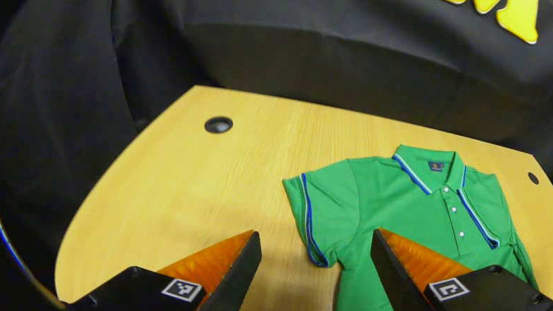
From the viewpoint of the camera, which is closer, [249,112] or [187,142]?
[187,142]

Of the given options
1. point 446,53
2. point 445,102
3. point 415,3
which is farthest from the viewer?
point 445,102

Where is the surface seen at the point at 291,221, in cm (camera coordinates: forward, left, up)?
(26.0, -1.6, -9.1)

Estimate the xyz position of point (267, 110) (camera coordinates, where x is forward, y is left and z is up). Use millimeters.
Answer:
(452, 20, 103)

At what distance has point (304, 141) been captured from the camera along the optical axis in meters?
0.38

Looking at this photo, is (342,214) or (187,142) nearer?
(342,214)

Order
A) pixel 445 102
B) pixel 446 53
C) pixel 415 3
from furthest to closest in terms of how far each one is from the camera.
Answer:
1. pixel 445 102
2. pixel 446 53
3. pixel 415 3

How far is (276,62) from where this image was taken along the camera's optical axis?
1.409 feet

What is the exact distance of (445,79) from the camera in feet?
1.14

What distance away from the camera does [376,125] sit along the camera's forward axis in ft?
1.44

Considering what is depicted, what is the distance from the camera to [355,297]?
0.18 meters

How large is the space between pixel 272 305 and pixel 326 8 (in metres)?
0.51

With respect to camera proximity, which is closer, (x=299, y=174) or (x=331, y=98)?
(x=299, y=174)

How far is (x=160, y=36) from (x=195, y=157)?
361 millimetres

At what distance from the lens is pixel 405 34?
0.31 metres

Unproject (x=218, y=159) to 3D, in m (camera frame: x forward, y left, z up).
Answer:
(0.334, 0.089, -0.007)

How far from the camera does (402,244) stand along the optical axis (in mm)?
111

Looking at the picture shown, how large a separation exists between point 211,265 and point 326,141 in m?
0.32

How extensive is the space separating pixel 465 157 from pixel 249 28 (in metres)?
0.56

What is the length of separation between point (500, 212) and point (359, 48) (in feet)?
1.47

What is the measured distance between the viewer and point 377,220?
0.26m

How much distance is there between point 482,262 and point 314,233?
253mm

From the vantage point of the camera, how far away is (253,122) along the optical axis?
16.33 inches
